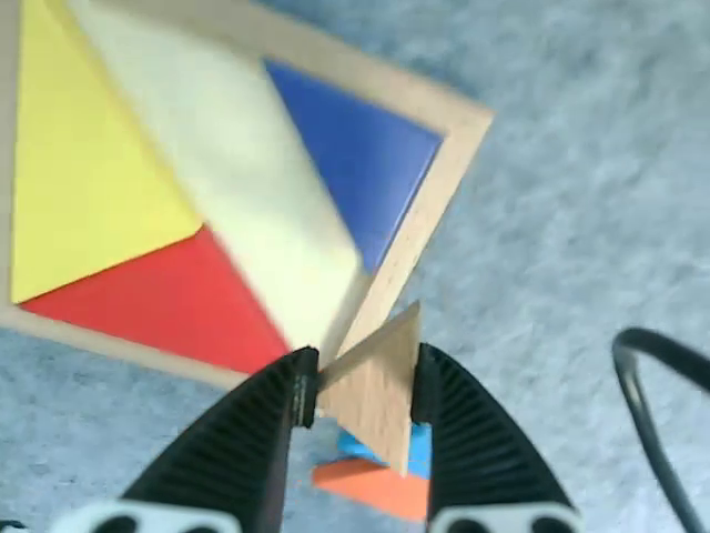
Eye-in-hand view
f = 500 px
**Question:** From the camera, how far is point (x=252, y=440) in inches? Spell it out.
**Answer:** Four inches

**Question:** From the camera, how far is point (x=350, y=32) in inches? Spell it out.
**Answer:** Five inches

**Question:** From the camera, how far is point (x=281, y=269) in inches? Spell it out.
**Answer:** Six inches

